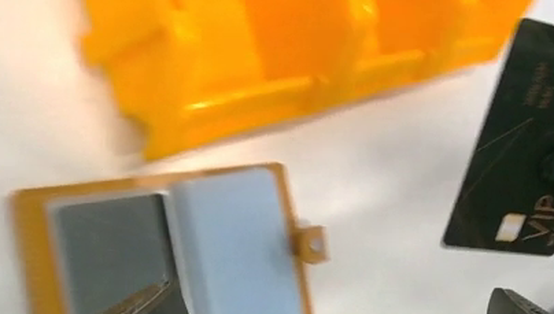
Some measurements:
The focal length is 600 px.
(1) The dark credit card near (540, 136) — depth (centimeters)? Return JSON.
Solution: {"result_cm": 20.4}
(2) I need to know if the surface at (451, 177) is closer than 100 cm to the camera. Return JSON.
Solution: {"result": true}
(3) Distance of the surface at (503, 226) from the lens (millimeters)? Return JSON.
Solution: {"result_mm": 215}
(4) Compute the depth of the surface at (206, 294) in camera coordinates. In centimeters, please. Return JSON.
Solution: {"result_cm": 30.8}
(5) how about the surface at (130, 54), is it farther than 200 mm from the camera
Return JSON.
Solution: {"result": true}
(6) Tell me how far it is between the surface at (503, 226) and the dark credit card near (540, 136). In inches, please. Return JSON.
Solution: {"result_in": 1.4}
